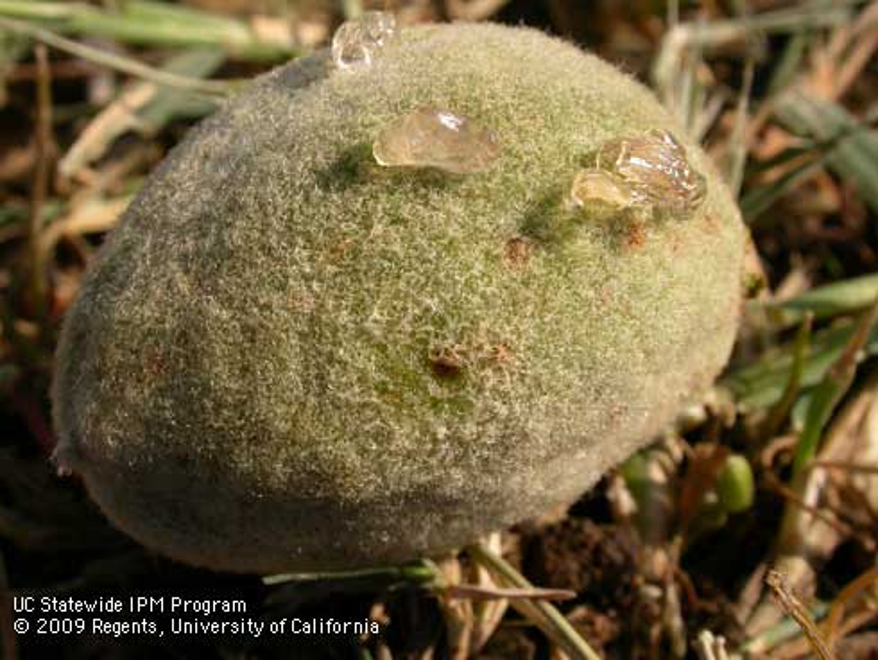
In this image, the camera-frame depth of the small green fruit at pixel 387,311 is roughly 0.080 m.
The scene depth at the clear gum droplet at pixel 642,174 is 0.083 m.
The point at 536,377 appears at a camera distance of 0.081 m.
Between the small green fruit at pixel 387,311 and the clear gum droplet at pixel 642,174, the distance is 0.015 m.
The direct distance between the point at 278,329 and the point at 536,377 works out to 0.013 m.
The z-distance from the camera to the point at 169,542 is 0.086 m.
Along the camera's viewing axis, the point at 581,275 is 0.082 m out.
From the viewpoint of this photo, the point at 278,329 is 0.081 m away.
